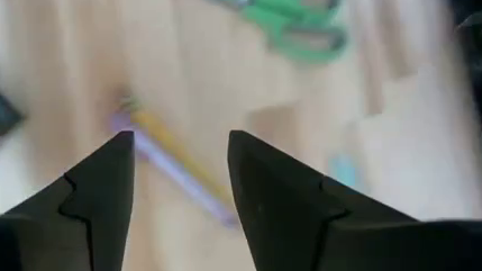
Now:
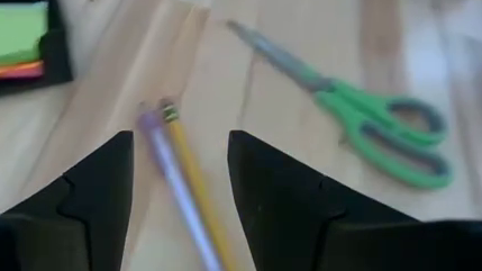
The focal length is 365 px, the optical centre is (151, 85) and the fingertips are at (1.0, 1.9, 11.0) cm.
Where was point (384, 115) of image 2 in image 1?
[296, 6]
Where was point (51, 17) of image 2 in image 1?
out of view
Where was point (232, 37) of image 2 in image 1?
out of view
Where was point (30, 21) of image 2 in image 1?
out of view
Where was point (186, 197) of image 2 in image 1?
[177, 170]
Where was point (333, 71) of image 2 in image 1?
out of view
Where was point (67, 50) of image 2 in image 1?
out of view
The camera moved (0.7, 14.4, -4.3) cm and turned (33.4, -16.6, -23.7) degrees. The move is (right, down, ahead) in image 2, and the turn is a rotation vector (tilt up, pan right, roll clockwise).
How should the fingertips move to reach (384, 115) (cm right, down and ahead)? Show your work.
Same point in image 1: (296, 6)
Lens distortion: small
Corrected for the turn = (296, 6) rotated by (-33.4, 16.6, 23.7) degrees = (440, 346)
Parallax in y = 346 - 115 = 231 px
Pixels from centre = 346 - 85 = 261 px
Depth = (focal length * move down - pixels from centre * move ahead) / parallax = (365 * 14.4 - 261 * (-4.3)) / 231 = (5256 - (-1122.3)) / 231 = 6378.3 / 231 = 27.6 cm
Right of the camera ~ 17.9 cm
Down from the camera ~ 2.2 cm
From the fingertips = (right, down, depth) - fingertips = (17.9, 2.2, 27.6) - (1.0, 1.9, 11.0) = (16.9, 0.3, 16.6) cm
Would the fingertips close on that exact spot? no
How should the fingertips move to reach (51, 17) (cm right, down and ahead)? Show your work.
Same point in image 1: out of view, so can't triangulate
Estimated depth ~ 30.0 cm
Right of the camera = (x - centre x) * depth / focal length = (51 - 151) * 30.0 / 365 = -8.2 cm
Down from the camera = (y - centre y) * depth / focal length = (17 - 85) * 30.0 / 365 = -5.6 cm
From the fingertips = (right, down, depth) - fingertips = (-8.2, -5.6, 30.0) - (1.0, 1.9, 11.0) = (-9.2, -7.5, 19.0) cm
Would the fingertips close on that exact spot? no
